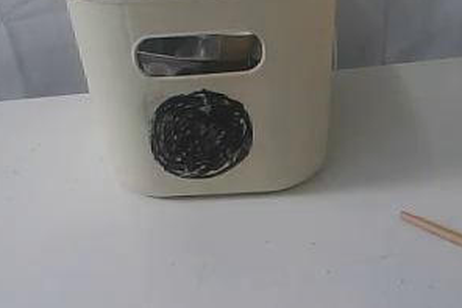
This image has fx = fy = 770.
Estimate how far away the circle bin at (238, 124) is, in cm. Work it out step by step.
Physical span ≈ 15.7 cm
Opposite edges: (81, 60), (332, 44)
Apparent span = √((332 - 81)² + (60 - 44)²) = 252 px
Distance = focal length · physical span / apparent span = 770 · 15.7 / 252 = 48.0 cm
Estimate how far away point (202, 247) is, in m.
0.478
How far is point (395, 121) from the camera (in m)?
0.608
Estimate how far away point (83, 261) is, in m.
0.477
